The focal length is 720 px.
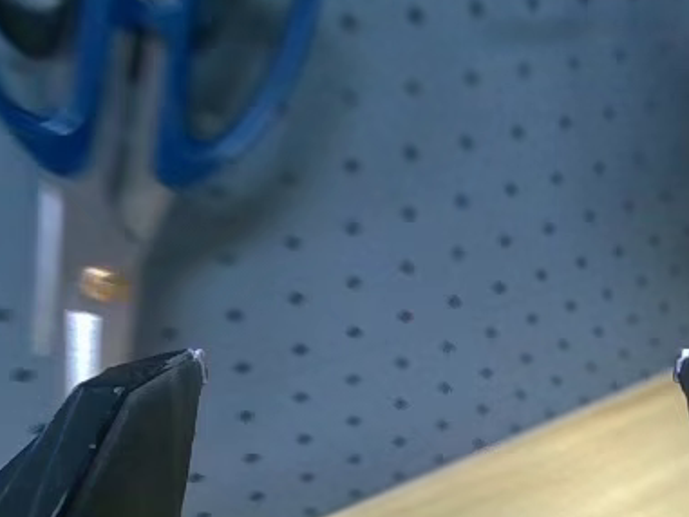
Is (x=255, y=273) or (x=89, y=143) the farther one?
(x=255, y=273)

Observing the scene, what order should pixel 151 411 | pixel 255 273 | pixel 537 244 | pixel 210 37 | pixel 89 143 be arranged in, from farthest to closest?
1. pixel 537 244
2. pixel 255 273
3. pixel 210 37
4. pixel 89 143
5. pixel 151 411

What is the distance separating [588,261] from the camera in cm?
33.4

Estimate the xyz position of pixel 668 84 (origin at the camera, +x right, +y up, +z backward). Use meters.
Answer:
(0.138, 0.074, -0.302)

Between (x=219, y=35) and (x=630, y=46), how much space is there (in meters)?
0.17

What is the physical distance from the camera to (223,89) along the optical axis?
0.22 m

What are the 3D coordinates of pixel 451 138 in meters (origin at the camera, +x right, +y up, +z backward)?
(0.039, 0.044, -0.266)

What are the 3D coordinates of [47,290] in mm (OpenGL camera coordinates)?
(-81, -9, -199)

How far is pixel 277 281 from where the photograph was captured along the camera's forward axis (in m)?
0.26

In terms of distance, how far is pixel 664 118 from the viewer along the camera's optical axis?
1.022 ft

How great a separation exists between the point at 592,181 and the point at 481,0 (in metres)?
0.10

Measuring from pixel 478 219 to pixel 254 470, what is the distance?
5.59 inches

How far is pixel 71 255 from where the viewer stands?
19.1 centimetres

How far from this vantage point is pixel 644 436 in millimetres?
371

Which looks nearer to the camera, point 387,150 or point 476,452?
point 387,150

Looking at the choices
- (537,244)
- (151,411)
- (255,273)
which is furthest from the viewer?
(537,244)

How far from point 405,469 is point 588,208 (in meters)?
0.15

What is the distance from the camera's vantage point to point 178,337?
25.3 cm

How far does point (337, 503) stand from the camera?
33.6cm

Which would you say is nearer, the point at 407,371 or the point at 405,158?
the point at 405,158

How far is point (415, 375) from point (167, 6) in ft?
0.65

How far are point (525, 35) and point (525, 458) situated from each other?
0.21 metres

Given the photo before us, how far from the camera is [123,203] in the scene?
0.623ft
